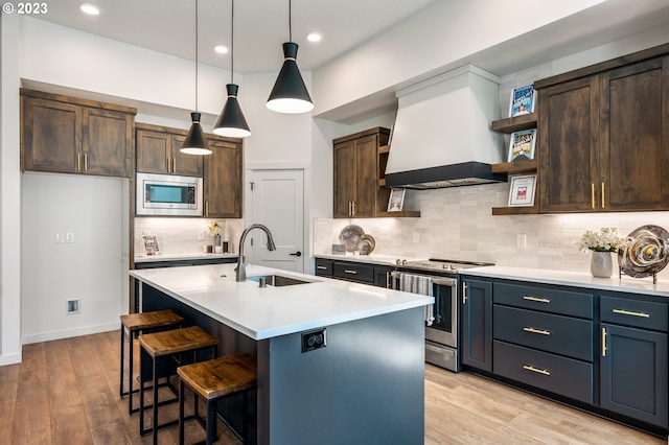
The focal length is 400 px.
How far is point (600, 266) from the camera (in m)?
2.854
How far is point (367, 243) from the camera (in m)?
5.145
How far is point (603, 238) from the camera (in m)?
2.869
